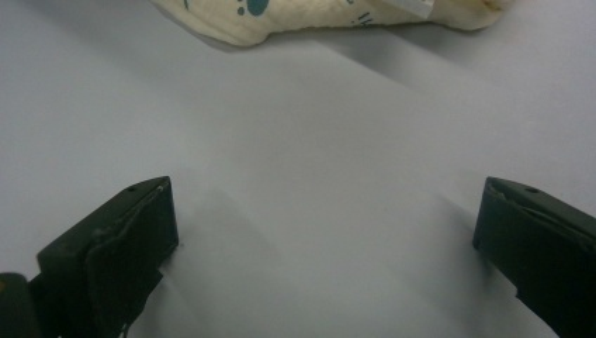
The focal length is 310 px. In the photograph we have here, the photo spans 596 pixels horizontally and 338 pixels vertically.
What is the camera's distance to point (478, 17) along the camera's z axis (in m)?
0.133

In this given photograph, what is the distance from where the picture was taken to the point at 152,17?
146 millimetres

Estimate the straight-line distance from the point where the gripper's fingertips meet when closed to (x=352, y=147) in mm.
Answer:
18

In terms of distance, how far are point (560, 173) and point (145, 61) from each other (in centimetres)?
17.0

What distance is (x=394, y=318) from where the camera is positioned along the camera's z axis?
0.287 feet

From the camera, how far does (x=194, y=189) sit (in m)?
0.106

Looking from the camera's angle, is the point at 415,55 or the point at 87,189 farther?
the point at 415,55

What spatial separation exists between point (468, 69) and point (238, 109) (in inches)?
3.93

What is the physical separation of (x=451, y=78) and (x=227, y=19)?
0.331 ft

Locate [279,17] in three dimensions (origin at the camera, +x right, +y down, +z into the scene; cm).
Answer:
(-0.8, -6.5, 13.1)

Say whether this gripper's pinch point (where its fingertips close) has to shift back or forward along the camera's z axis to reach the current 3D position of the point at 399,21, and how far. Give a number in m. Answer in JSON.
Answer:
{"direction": "forward", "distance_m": 0.024}

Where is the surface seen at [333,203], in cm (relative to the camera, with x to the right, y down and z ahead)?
(1.2, 1.2, 10.3)

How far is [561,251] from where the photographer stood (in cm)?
6.0

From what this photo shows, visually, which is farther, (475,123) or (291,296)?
(475,123)

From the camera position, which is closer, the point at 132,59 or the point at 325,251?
the point at 325,251

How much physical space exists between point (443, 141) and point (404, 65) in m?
0.039

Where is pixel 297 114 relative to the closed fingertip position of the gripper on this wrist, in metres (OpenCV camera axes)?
(-0.009, -0.028, 0.008)

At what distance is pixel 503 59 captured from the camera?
134mm

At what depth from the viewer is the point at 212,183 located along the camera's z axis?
0.106 meters

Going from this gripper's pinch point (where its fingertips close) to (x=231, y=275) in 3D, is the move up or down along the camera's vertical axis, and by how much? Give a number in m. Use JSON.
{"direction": "down", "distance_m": 0.026}

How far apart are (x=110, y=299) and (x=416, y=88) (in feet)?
0.407

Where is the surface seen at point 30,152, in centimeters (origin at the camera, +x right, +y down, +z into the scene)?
(-9.9, -0.6, 11.3)

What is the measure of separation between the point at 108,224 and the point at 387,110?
0.101m

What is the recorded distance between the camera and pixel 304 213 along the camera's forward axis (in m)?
0.102

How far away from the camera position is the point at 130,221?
0.214 feet
